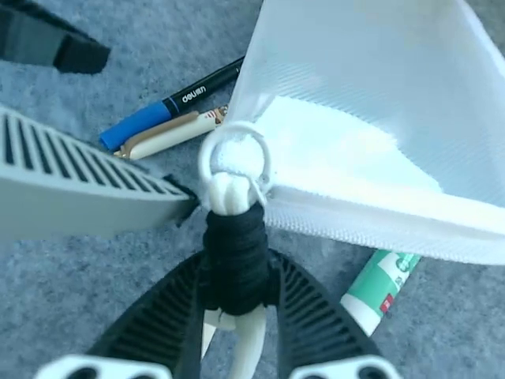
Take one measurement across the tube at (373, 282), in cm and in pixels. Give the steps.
Real span ≈ 1.9 cm
Opposite edges: (359, 273), (394, 296)
Span in the image = √((394 − 359)² + (296 − 273)²) = 42 px
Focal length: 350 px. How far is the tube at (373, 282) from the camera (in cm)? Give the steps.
Depth = focal length × real span / span in the image = 350 × 1.9 / 42 = 15.8 cm
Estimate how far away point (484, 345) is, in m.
0.175
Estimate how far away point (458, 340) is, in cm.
17.5
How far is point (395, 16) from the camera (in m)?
0.230
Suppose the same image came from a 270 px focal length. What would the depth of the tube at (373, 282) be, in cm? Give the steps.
Depth = focal length × real span / span in the image = 270 × 1.9 / 42 = 12.2 cm
